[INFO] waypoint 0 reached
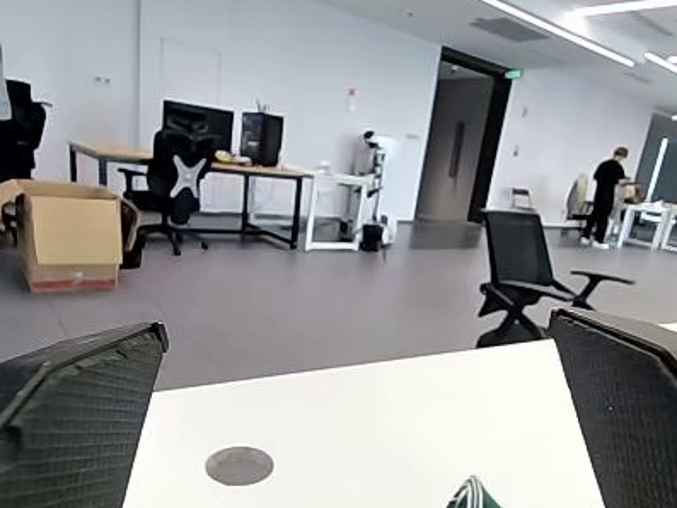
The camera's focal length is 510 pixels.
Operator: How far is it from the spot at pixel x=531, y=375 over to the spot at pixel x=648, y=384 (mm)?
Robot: 723 millimetres
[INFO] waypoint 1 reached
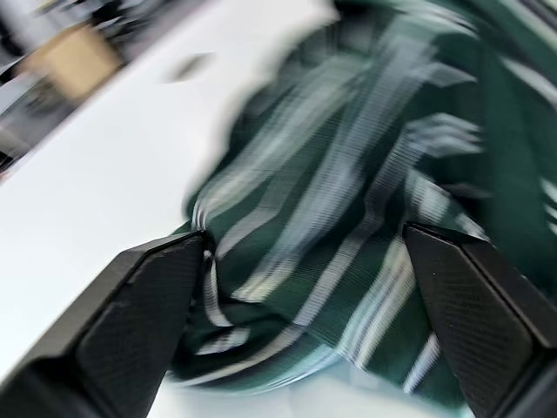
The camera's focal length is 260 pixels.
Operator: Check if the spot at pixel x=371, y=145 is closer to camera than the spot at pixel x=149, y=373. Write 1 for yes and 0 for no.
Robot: 0
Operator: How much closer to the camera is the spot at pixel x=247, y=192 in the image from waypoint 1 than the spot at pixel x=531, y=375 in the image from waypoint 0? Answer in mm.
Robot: 639 millimetres
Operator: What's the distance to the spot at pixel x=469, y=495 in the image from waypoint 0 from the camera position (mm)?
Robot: 340 millimetres
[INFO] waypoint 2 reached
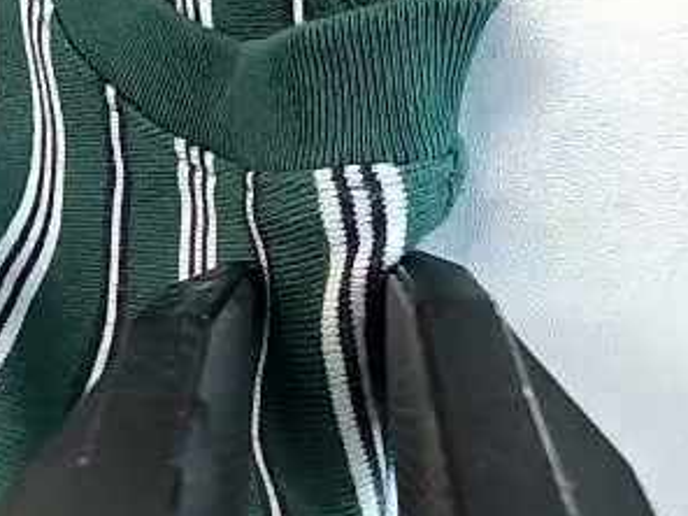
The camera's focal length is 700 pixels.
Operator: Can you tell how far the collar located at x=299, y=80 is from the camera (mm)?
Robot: 97 millimetres
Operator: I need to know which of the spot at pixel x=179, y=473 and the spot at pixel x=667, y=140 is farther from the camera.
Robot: The spot at pixel x=667, y=140
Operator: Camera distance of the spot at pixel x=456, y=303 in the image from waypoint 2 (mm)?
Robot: 80 millimetres
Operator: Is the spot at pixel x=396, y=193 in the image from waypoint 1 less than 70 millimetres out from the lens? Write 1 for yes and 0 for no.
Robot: 0
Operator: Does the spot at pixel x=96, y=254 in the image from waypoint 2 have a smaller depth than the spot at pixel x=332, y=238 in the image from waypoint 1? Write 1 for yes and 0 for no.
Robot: 0
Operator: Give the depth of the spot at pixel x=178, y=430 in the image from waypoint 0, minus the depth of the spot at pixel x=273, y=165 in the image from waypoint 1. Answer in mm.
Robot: 352 millimetres
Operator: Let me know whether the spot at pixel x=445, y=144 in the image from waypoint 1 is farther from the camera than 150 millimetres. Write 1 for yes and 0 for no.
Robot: 0
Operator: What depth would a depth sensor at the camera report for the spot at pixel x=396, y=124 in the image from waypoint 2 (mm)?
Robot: 94 millimetres
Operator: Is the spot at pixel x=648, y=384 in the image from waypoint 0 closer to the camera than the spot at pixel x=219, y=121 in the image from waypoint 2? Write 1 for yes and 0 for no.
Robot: 1
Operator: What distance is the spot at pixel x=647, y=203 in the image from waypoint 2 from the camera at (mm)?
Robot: 96 millimetres
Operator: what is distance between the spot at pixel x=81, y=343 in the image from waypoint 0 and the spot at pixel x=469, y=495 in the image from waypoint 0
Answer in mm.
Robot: 331 millimetres
